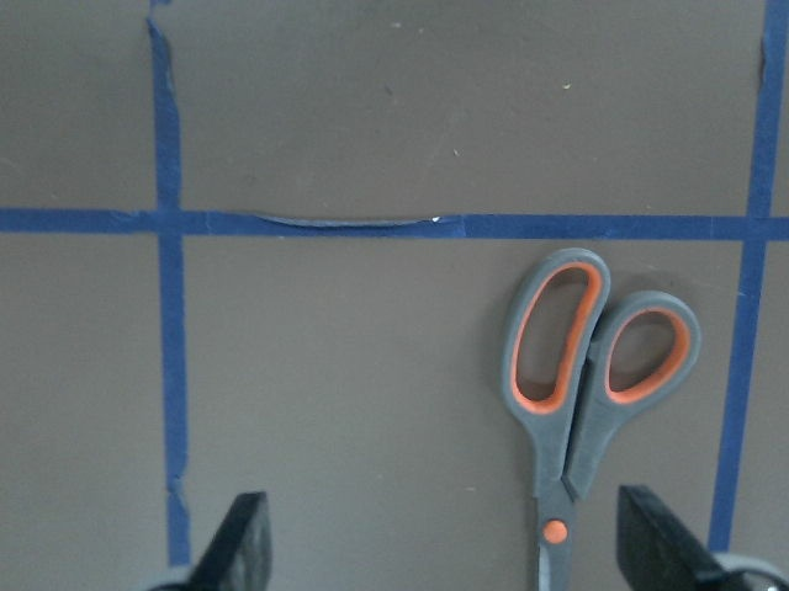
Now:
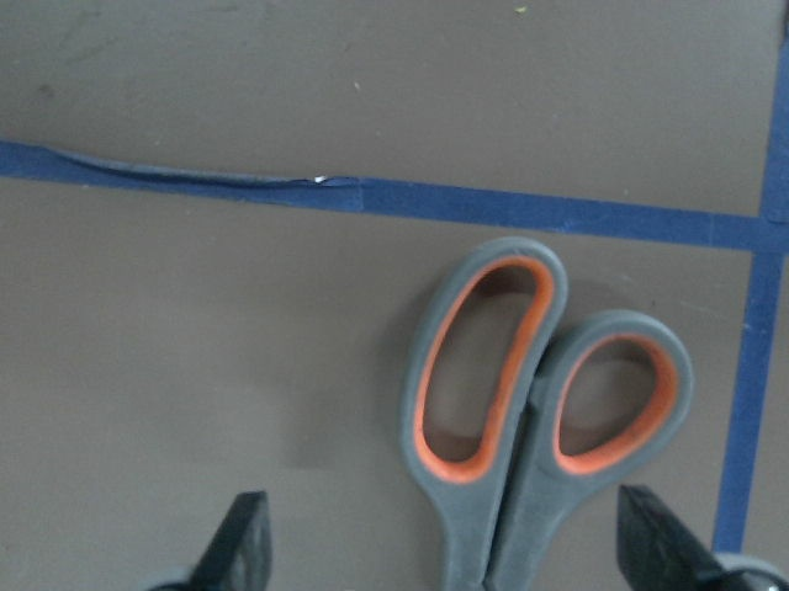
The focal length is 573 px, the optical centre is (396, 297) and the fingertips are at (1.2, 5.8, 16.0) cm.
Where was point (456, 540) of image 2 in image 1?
[542, 451]
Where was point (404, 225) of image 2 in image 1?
[495, 245]
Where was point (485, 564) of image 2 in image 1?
[562, 465]
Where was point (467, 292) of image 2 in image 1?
[542, 288]
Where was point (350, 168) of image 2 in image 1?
[456, 208]
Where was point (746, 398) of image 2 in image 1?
[741, 344]
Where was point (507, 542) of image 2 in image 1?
[576, 450]
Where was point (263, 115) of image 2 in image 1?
[394, 178]
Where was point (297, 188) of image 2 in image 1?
[421, 226]
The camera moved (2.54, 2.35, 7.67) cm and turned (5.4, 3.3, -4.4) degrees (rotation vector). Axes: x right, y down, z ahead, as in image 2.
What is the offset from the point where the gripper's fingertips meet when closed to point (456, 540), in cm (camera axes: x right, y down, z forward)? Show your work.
In image 1: (542, 451)
Lens distortion: small
Corrected for the turn = (542, 451) rotated by (-5.4, -3.3, 4.4) degrees = (497, 518)
Disparity in x = 497 - 456 = 41 px
Pixels from centre = 497 - 396 = 101 px
Depth = (focal length × move right - pixels from centre × move ahead) / disparity = (573 × 2.54 - 101 × 7.67) / 41 = (1455.42 - 774.67) / 41 = 680.75 / 41 = 16.6 cm
Right of the camera = (x - centre x) × depth / focal length = (456 - 396) × 16.6 / 573 = 1.7 cm
Down from the camera = (y - centre y) × depth / focal length = (540 - 297) × 16.6 / 573 = 7.0 cm
From the fingertips = (right, down, depth) - fingertips = (1.7, 7.0, 16.6) - (1.2, 5.8, 16.0) = (0.5, 1.2, 0.6) cm
Would the fingertips close on that exact spot? maybe
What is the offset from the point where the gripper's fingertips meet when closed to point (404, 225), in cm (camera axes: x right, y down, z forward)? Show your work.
In image 1: (495, 245)
Lens distortion: small
Corrected for the turn = (495, 245) rotated by (-5.4, -3.3, 4.4) degrees = (463, 306)
Disparity in y = 306 - 225 = 81 px
Pixels from centre = 306 - 297 = 9 px
Depth = (focal length × move down - pixels from centre × move ahead) / disparity = (573 × 2.35 - 9 × 7.67) / 81 = (1346.55 - 69.03) / 81 = 1277.52 / 81 = 15.8 cm
Right of the camera = (x - centre x) × depth / focal length = (404 - 396) × 15.8 / 573 = 0.2 cm
Down from the camera = (y - centre y) × depth / focal length = (225 - 297) × 15.8 / 573 = -2.0 cm
From the fingertips = (right, down, depth) - fingertips = (0.2, -2.0, 15.8) - (1.2, 5.8, 16.0) = (-1.0, -7.8, -0.2) cm
Would the fingertips close on that exact spot? no
